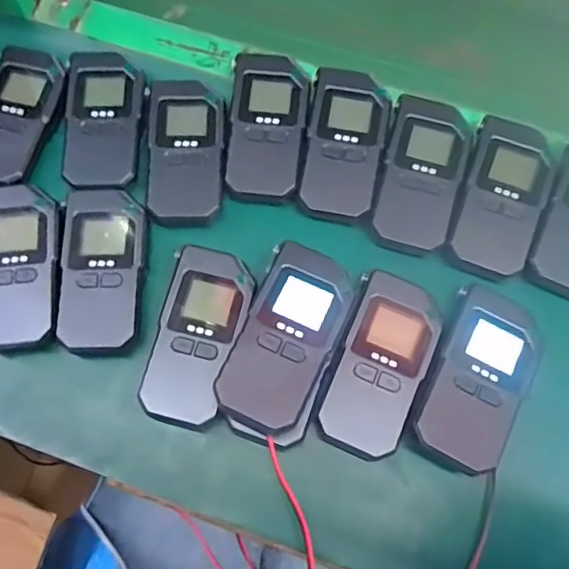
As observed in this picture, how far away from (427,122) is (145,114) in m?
0.210

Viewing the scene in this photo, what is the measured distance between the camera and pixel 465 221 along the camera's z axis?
0.413 metres

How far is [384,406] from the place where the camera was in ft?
1.217

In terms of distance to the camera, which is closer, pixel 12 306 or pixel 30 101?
pixel 12 306

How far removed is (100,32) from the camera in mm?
476

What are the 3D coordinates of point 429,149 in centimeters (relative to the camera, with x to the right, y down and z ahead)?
(10.5, -9.8, 42.8)

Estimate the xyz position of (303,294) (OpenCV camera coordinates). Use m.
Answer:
(0.013, 0.007, 0.401)

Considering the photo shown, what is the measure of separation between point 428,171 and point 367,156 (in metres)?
0.045

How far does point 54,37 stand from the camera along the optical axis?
459 millimetres

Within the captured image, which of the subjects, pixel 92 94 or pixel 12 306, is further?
pixel 92 94

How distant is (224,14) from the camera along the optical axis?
28.85 inches

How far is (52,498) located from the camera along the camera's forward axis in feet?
2.366

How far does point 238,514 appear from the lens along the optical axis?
1.229 feet

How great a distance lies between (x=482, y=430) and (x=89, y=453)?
0.816 feet

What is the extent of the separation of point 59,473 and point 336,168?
0.549 m

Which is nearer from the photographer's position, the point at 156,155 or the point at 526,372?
the point at 526,372

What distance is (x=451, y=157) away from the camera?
0.426 metres

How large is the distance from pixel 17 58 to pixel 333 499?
0.402 meters

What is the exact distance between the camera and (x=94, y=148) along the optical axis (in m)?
0.426

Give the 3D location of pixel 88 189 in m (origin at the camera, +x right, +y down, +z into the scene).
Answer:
(-0.143, -0.069, 0.419)

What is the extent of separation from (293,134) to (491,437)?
0.245 metres
